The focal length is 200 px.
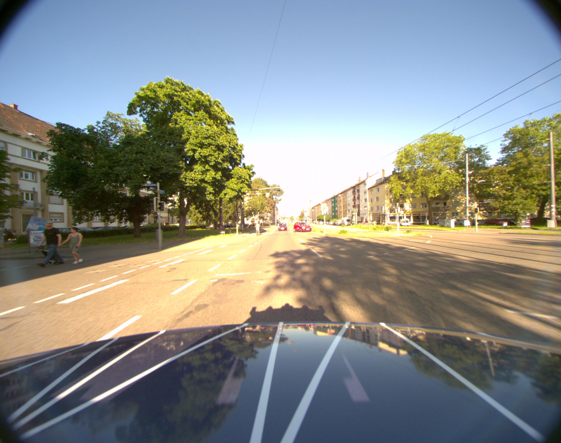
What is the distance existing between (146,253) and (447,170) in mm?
54111

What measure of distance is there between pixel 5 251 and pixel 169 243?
1005 centimetres

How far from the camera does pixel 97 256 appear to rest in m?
10.9

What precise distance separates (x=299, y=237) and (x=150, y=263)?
43.9ft

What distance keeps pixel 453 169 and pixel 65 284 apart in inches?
2615

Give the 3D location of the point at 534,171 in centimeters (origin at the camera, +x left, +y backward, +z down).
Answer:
(-3316, -2581, -686)

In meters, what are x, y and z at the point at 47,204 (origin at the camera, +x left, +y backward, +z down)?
(37.52, -31.51, -3.15)

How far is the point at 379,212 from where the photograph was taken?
199 ft

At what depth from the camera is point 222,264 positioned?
8.02 metres

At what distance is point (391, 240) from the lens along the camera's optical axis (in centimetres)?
1433

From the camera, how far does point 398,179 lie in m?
50.7

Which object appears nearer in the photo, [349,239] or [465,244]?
[465,244]

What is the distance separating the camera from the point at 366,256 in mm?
8572

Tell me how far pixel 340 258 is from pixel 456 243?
8909mm

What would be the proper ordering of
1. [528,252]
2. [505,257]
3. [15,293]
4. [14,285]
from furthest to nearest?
1. [528,252]
2. [505,257]
3. [14,285]
4. [15,293]

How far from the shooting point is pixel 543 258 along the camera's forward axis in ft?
23.9

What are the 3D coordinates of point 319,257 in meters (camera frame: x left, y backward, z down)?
(-1.64, -8.51, 1.48)

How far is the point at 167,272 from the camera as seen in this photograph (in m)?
6.79

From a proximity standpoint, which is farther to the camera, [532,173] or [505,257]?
[532,173]

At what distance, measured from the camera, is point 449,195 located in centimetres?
5147

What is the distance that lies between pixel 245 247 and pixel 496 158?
2096 inches

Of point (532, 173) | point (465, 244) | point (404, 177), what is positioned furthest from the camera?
point (404, 177)

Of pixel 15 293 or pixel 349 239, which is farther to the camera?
pixel 349 239
